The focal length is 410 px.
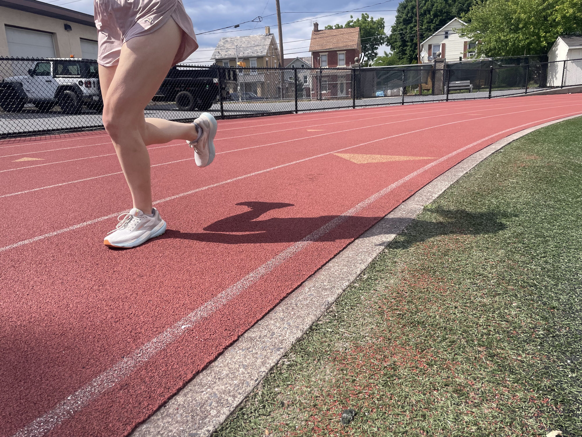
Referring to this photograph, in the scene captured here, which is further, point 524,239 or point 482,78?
point 482,78

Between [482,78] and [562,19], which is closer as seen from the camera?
[482,78]

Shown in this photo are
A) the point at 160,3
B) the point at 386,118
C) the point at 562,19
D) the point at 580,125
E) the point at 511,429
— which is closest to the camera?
the point at 511,429

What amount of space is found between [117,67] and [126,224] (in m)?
1.03

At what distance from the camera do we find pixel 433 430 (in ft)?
4.16

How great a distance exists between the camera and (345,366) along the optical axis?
1.56 m

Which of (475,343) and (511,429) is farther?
(475,343)

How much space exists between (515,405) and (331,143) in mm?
6474

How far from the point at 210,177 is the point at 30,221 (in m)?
2.02

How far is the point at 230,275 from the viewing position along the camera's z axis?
237 centimetres

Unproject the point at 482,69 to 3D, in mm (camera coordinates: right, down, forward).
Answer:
(9559, -7408, 20672)

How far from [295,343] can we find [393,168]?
12.5 ft

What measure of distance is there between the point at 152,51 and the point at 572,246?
2.83 metres

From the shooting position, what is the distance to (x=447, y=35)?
5972cm

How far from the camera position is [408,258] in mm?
2508

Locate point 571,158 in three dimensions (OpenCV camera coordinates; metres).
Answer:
(3.52, -0.75, 5.18)

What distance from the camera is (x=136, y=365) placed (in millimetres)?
1604

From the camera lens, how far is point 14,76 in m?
14.8

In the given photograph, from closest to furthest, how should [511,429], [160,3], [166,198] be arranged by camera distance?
[511,429] → [160,3] → [166,198]

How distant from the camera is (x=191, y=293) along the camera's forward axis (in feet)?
7.08

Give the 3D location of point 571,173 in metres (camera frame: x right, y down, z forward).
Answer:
(2.99, -0.47, 4.41)

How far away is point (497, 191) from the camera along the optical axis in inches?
153

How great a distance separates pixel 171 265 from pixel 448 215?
213cm
